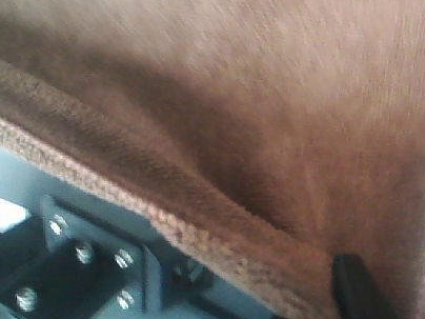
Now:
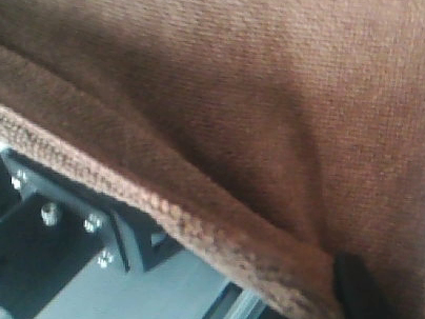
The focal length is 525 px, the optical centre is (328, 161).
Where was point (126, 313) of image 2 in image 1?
out of view
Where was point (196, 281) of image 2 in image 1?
out of view
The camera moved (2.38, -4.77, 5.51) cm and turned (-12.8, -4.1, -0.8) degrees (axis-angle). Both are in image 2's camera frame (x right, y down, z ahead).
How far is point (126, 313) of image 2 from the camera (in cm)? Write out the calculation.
Match in image 1: out of view, so can't triangulate
Depth ≈ 34.7 cm
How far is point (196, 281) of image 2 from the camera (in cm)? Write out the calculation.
Match in image 1: out of view, so can't triangulate
Depth ≈ 37.0 cm
